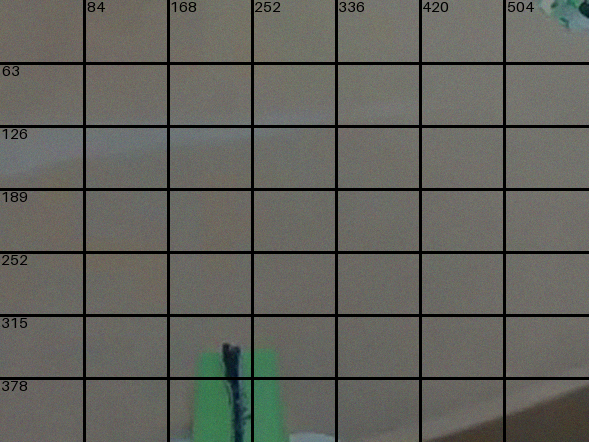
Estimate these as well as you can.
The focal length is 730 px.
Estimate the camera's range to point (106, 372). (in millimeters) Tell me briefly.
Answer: Maybe 156 mm.
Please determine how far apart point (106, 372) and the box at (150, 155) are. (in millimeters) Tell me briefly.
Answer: 69 mm or so.
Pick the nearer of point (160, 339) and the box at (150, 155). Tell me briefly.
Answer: Going with point (160, 339).
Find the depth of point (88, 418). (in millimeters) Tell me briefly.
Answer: Looks like 148 mm.
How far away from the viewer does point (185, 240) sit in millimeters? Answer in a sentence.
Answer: It's about 183 mm away.
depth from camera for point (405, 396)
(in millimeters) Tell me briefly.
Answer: 163 mm or so.
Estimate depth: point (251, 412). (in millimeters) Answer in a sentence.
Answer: Its depth is about 125 mm.
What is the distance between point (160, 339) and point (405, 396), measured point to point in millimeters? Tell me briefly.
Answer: Just about 57 mm.
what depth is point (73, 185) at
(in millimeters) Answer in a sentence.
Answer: I'd estimate 191 mm.
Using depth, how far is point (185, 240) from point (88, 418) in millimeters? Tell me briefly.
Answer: approx 54 mm
